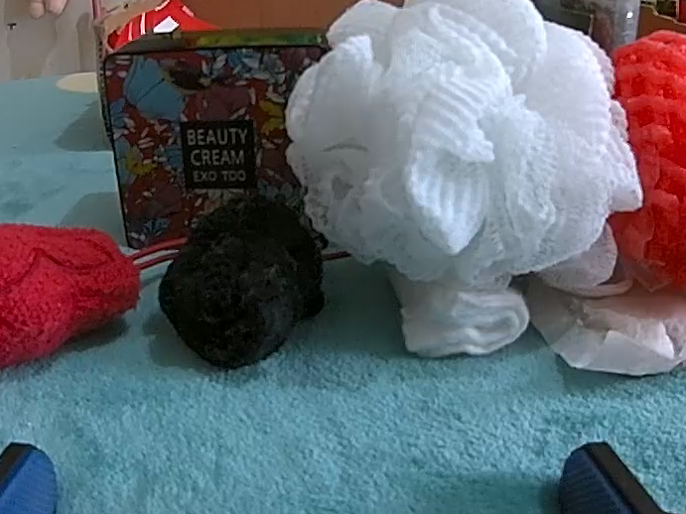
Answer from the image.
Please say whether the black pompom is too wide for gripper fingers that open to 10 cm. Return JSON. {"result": false}
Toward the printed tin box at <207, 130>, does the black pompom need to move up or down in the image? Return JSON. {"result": "up"}
